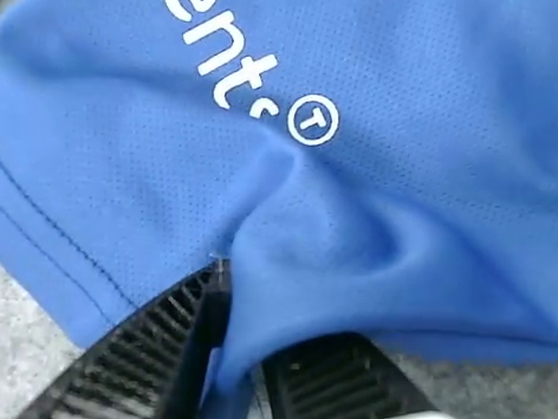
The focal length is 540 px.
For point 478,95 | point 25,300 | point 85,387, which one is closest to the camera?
point 85,387

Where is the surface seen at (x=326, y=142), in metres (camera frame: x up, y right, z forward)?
(0.015, 0.011, 0.123)

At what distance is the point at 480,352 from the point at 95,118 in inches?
3.96

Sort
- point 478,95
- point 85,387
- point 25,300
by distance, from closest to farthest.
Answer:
point 85,387 < point 478,95 < point 25,300

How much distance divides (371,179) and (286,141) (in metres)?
0.021

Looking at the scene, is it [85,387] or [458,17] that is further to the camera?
[458,17]

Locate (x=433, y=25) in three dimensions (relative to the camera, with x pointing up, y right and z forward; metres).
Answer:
(0.041, 0.034, 0.119)

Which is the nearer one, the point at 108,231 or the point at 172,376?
the point at 172,376

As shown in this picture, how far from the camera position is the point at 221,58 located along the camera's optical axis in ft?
0.418

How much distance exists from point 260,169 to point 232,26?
0.117ft

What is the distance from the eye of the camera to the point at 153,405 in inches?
3.31

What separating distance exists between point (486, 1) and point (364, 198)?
0.164 ft

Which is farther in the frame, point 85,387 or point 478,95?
point 478,95

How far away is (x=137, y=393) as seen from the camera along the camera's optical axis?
8.6 centimetres

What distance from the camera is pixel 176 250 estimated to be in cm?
12.5

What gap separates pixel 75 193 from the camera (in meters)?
0.127

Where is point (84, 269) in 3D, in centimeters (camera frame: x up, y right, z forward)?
(-1.4, -4.6, 12.7)

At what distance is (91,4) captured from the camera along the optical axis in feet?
0.425

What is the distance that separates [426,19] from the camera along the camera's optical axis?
4.69 inches

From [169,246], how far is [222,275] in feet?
0.050

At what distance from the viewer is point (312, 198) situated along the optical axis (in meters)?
0.117

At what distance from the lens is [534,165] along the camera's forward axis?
0.116 metres

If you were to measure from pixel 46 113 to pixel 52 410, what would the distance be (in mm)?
74
